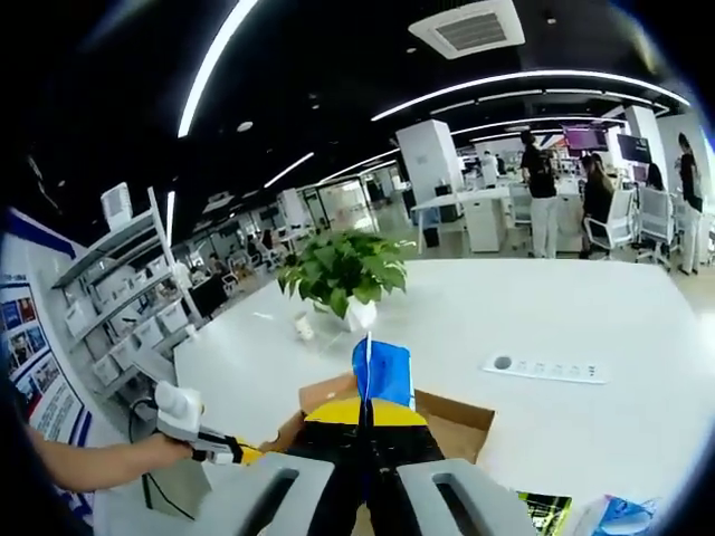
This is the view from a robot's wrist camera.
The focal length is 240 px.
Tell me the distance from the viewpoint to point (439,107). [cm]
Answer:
393.9
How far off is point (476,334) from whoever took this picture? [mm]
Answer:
548
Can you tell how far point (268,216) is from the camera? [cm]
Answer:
566.2
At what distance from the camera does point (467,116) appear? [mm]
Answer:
4651
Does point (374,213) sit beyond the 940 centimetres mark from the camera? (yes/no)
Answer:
No.
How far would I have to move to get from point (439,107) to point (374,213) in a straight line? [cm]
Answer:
314.8
